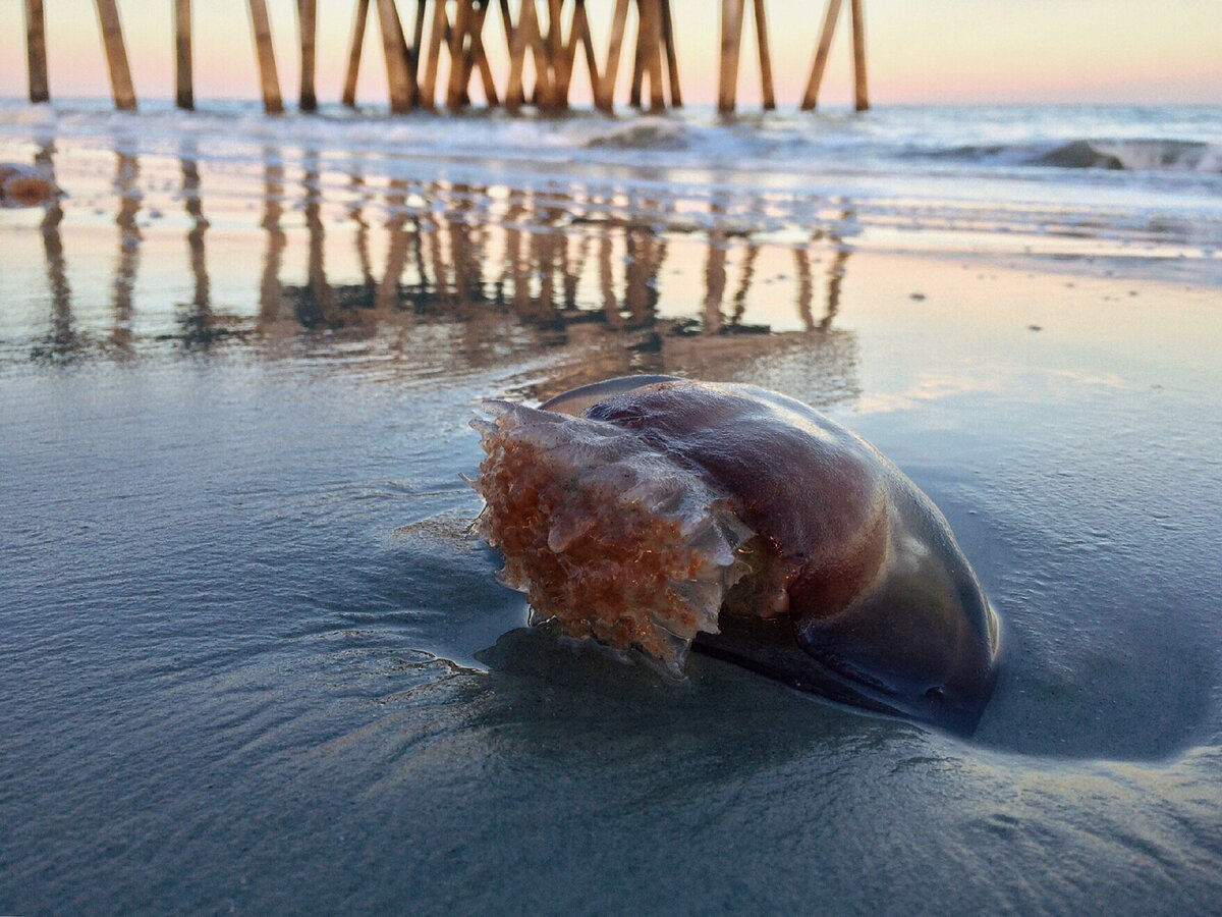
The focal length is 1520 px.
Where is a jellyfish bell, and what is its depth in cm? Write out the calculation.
Position in the image: (737, 542)
Opposite edges: (473, 424), (997, 644)
Size in the image = √((997 − 473)² + (644 − 424)²) = 568 px
Real size ≈ 18.0 cm
Depth = focal length × real size ÷ size in the image = 1520 × 18.0 ÷ 568 = 48.2 cm
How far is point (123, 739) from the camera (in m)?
0.45
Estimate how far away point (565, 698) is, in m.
0.47
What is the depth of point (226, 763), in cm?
44.2
